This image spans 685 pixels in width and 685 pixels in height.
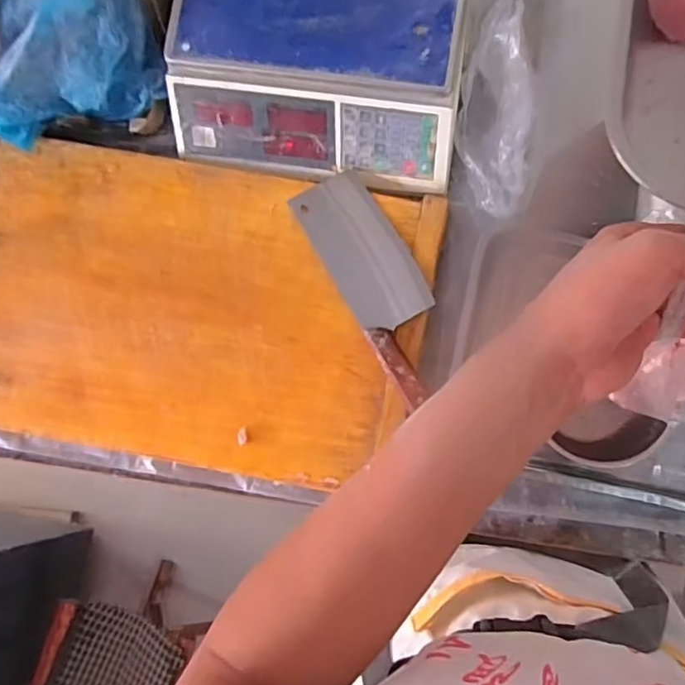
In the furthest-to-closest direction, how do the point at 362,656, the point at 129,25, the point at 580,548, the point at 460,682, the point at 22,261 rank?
1. the point at 22,261
2. the point at 129,25
3. the point at 580,548
4. the point at 362,656
5. the point at 460,682

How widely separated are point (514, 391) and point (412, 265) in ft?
1.316

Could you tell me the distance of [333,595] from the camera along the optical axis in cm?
30.8

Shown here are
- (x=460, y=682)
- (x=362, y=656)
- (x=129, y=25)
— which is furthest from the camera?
(x=129, y=25)

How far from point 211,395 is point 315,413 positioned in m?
0.124

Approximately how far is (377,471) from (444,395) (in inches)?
2.23

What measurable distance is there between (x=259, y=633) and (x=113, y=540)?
1.471 meters

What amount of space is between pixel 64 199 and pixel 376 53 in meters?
0.420

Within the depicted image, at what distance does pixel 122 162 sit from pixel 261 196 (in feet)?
0.585

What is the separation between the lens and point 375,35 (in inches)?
26.76

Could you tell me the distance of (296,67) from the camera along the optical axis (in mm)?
692

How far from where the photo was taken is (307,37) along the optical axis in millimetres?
693

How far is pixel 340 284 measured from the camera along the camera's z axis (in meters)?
0.697

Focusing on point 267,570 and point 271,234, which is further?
point 271,234

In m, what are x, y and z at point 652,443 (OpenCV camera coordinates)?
(0.339, 0.111, 0.587)

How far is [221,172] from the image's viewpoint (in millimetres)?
750

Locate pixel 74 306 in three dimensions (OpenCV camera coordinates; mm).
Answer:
(-311, -40, 752)

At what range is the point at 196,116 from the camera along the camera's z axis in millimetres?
750

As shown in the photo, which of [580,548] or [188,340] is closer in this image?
[580,548]

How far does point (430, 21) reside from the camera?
66.7cm

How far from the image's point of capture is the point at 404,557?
0.310 metres

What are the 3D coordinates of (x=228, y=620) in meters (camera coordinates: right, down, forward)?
(-0.061, 0.154, 0.328)

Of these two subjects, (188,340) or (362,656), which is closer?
(362,656)
